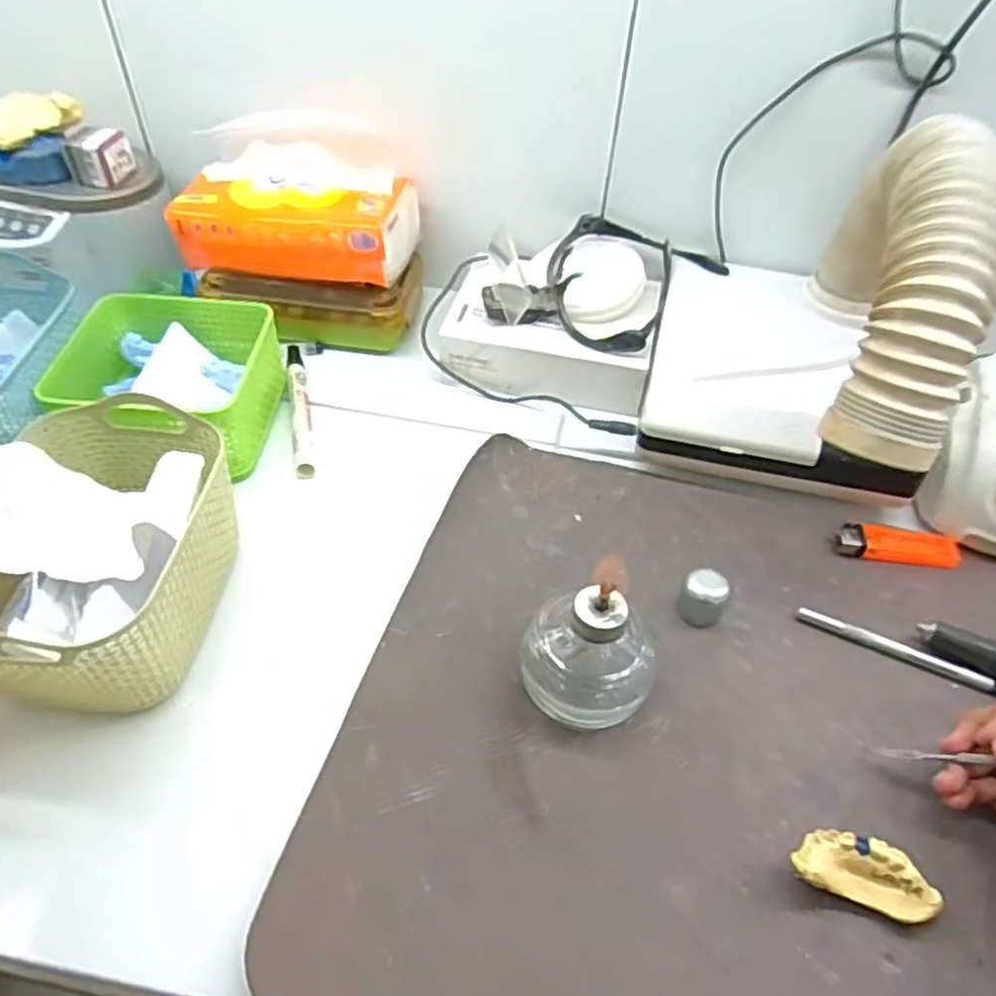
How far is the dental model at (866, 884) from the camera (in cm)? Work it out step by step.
Edge pixels: (799, 844), (943, 905)
Physical span parallel to the image plane ≈ 7.7 cm
Apparent span = √((943 − 799)² + (905 − 844)²) = 156 px
Focal length ≈ 740 px
Depth = focal length × physical span / apparent span = 740 × 7.7 / 156 = 36.5 cm
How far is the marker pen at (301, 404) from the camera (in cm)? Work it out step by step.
Edge pixels: (295, 345), (306, 479)
Physical span parallel to the image plane ≈ 10.4 cm
Apparent span = √((306 − 295)² + (479 − 345)²) = 134 px
Depth = focal length × physical span / apparent span = 740 × 10.4 / 134 = 57.4 cm
